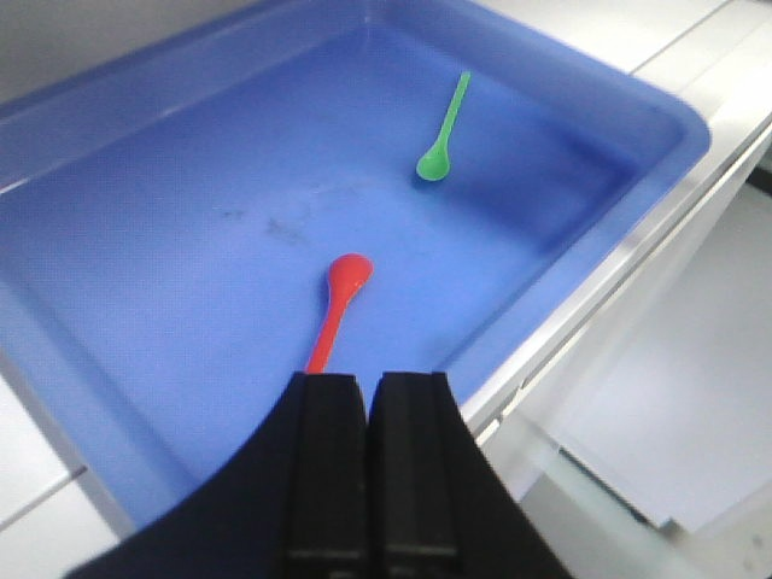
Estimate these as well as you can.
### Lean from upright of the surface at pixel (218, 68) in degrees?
20

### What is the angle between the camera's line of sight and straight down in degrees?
38

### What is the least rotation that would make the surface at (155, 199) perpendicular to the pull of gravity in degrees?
1

